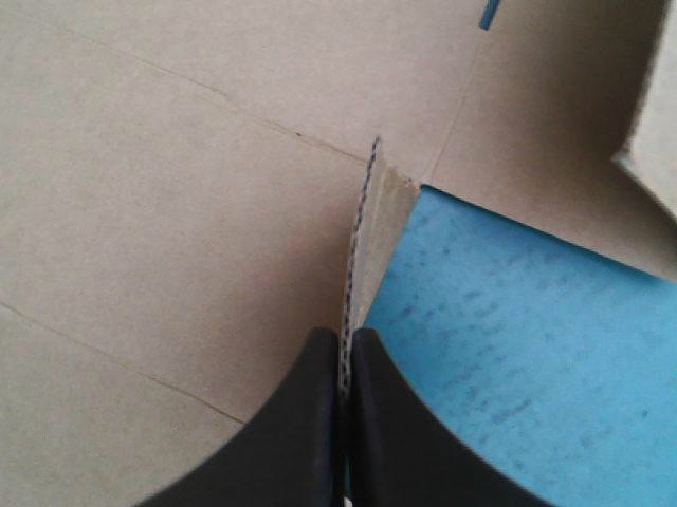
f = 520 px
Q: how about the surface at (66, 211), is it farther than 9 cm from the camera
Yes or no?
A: yes
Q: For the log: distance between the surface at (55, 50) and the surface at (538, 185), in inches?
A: 7.2 in
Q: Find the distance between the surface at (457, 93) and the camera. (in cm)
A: 19.1 cm
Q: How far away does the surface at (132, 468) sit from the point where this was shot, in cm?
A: 18.4 cm
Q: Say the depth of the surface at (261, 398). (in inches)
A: 7.3 in
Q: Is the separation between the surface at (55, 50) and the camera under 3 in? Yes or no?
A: no
